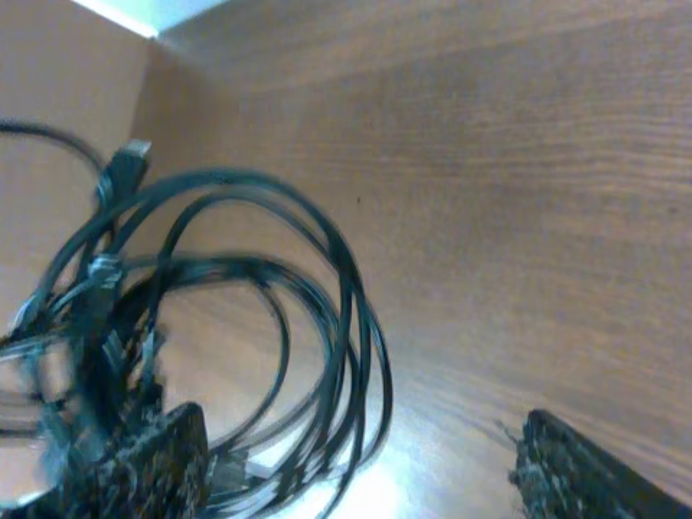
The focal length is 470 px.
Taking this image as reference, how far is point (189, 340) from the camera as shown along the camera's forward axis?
567 millimetres

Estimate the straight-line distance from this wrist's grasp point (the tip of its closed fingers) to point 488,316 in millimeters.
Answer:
225

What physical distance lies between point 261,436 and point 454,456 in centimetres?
21.0

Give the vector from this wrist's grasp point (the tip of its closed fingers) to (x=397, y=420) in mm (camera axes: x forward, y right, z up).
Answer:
(243, 33, -82)

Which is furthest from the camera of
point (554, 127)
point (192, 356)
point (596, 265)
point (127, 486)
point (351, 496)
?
point (192, 356)

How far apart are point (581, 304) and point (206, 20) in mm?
672

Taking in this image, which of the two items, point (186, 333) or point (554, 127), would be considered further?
point (186, 333)

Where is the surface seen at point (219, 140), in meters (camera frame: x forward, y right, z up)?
(0.603, -0.160, 0.151)

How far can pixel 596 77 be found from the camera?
0.910 feet

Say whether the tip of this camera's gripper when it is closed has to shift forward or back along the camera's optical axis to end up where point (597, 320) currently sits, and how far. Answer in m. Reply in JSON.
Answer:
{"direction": "forward", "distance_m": 0.159}

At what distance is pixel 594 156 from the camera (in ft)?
0.886

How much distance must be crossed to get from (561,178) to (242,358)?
34.7 centimetres

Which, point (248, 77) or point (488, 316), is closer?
point (488, 316)

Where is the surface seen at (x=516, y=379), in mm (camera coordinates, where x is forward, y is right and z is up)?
(281, 104, -74)

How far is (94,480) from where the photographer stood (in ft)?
0.208

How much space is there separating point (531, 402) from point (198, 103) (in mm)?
593

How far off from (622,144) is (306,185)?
28.1 centimetres

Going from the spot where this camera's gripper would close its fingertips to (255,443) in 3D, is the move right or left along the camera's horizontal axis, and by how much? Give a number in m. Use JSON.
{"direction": "left", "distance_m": 0.089}

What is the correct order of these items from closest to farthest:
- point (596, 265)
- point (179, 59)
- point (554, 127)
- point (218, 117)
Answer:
1. point (596, 265)
2. point (554, 127)
3. point (218, 117)
4. point (179, 59)

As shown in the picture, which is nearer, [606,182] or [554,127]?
[606,182]

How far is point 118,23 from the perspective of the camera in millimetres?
821

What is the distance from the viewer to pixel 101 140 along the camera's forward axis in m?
0.825

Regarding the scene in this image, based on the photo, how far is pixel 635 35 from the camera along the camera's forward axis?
265mm

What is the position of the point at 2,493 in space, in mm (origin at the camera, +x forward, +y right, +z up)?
(786, -560, -383)

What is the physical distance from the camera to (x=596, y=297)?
25.7 centimetres

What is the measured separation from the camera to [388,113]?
1.306 feet

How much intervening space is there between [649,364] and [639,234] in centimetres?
6.9
